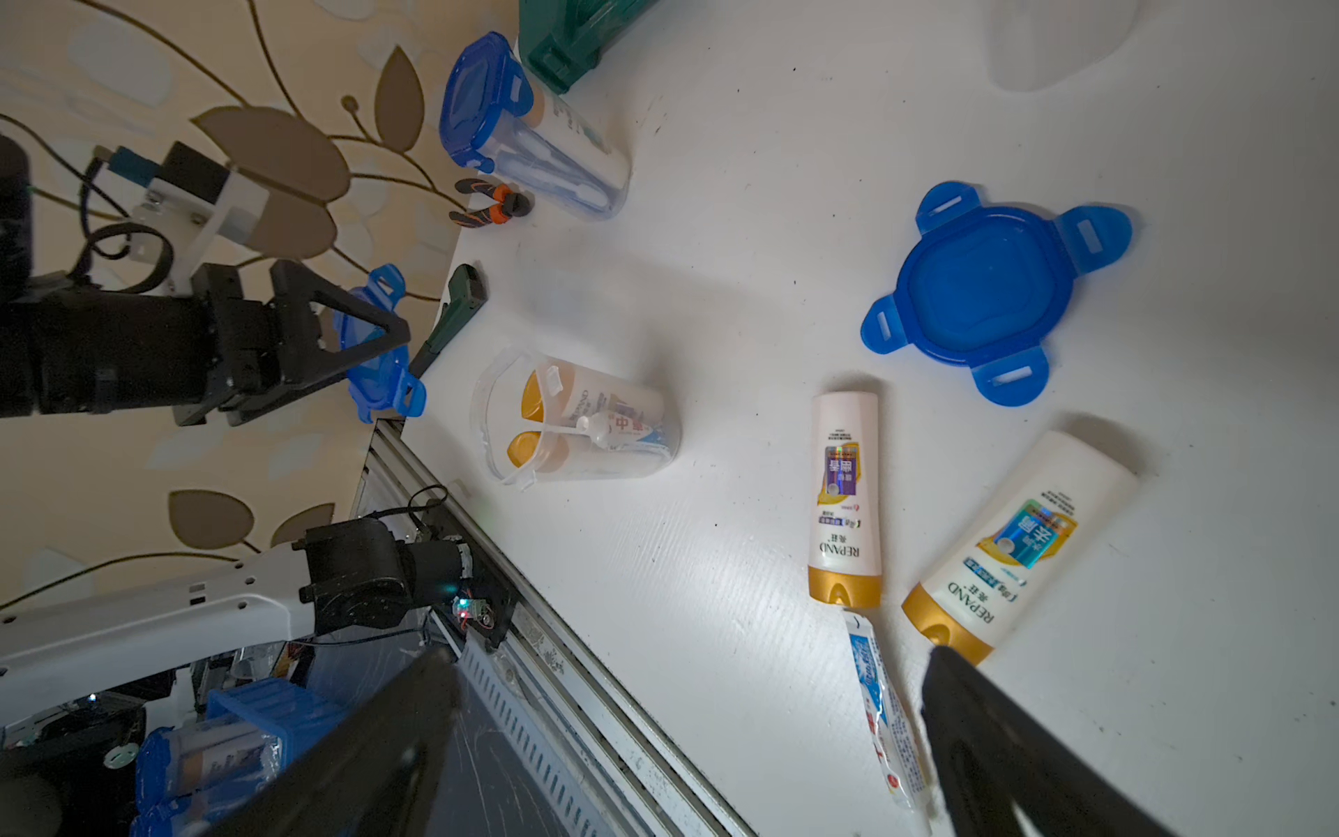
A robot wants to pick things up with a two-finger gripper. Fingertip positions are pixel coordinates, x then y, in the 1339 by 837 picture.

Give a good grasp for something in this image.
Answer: [[803, 493], [898, 500]]

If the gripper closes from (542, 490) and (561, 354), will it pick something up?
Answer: Yes

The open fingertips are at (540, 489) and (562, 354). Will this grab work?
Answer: Yes

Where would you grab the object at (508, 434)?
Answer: [[541, 490], [559, 354]]

